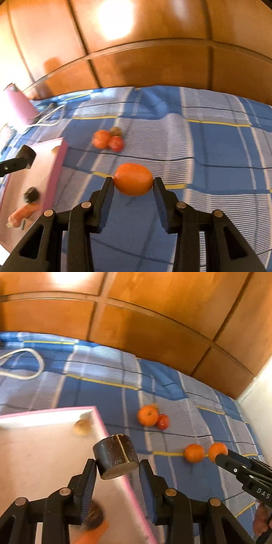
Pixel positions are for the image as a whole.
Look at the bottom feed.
1. Which would the camera see as farther away: the wooden headboard at (118, 313) or the tomato at (163, 421)?
The wooden headboard
2. Looking at the brownish fruit at (81, 426), how wide is it?
About 2.7 centimetres
3. Estimate how far the tomato at (163, 421) lies from the wooden headboard at (118, 313) in the physical scene.
About 30.1 centimetres
